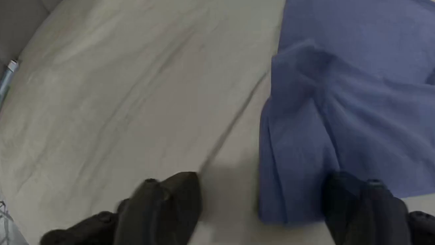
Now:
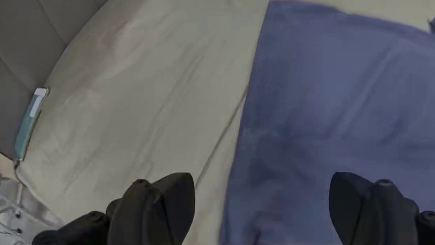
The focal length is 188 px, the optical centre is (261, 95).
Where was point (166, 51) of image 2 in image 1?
[144, 24]
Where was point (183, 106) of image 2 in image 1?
[146, 112]
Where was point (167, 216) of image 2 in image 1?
on the gripper
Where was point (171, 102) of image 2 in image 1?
[132, 102]
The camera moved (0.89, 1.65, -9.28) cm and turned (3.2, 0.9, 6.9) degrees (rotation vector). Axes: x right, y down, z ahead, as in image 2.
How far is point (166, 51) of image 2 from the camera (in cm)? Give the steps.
Same point in image 1: (144, 24)
Lens distortion: too large to triangulate
Depth by eye ≈ 26.6 cm
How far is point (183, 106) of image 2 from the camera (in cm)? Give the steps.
Same point in image 1: (146, 112)
Lens distortion: too large to triangulate
Depth by eye ≈ 21.6 cm
